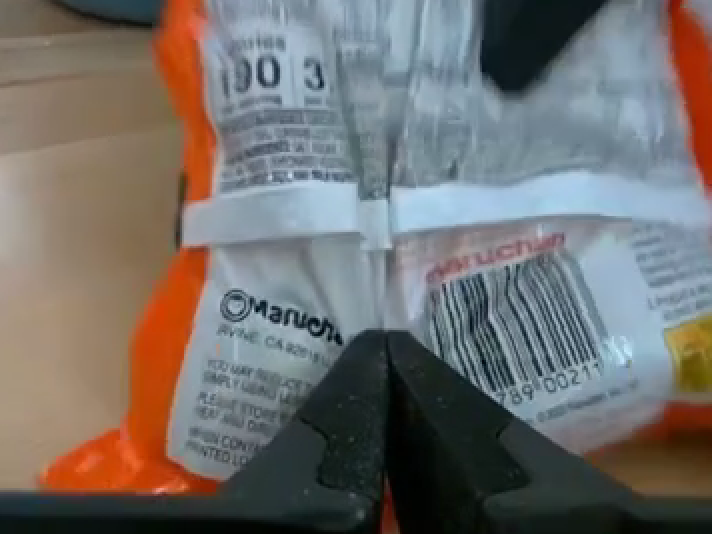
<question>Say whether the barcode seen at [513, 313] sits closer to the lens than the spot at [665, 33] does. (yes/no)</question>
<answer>yes</answer>
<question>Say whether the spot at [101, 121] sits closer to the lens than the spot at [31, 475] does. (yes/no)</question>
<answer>no</answer>
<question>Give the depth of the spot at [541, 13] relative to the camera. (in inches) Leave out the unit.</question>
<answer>5.2</answer>
